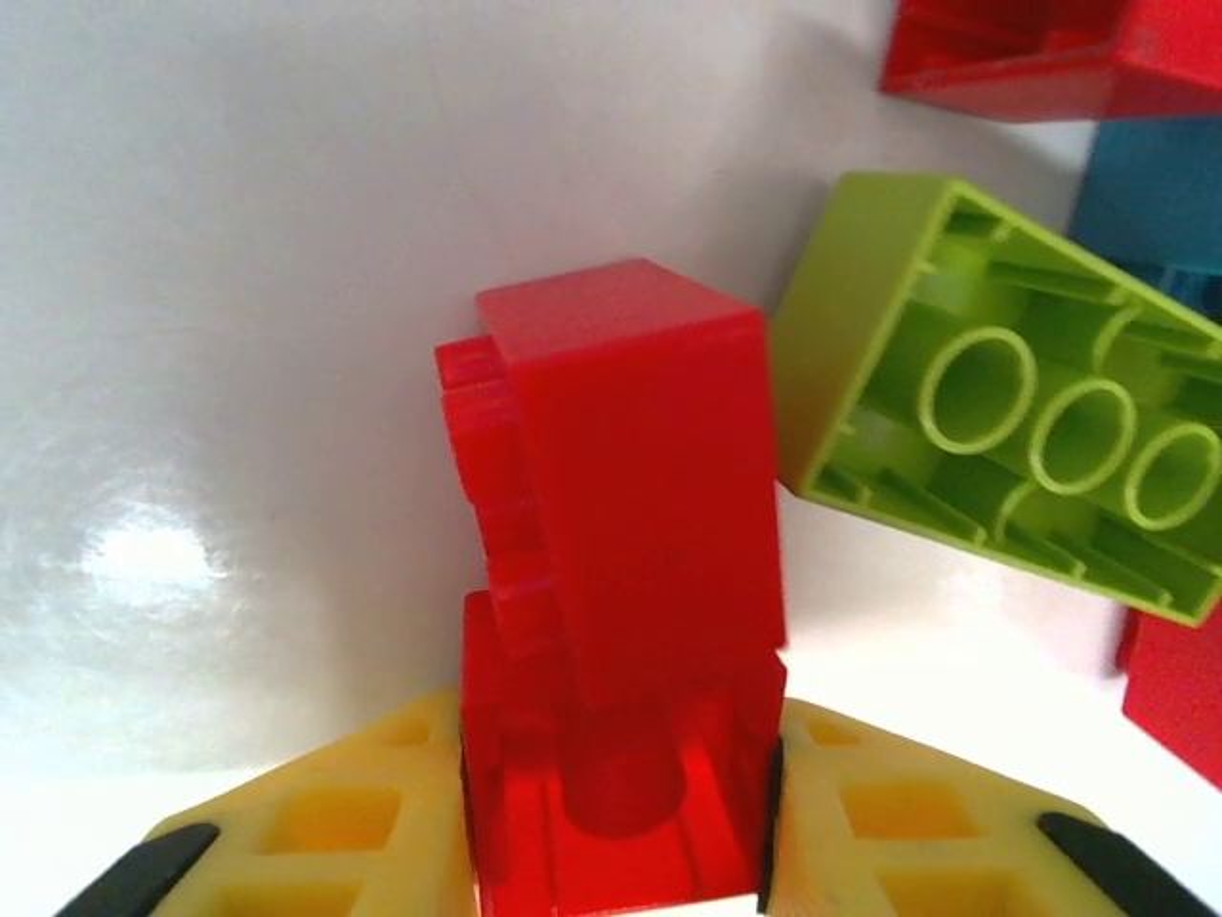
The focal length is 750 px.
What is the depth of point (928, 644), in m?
0.117
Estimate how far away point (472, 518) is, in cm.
8.8
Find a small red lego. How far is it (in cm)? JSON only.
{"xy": [631, 497], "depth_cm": 5.7}
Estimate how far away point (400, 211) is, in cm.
7.4
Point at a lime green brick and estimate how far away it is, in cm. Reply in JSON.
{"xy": [1003, 449], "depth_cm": 8.1}
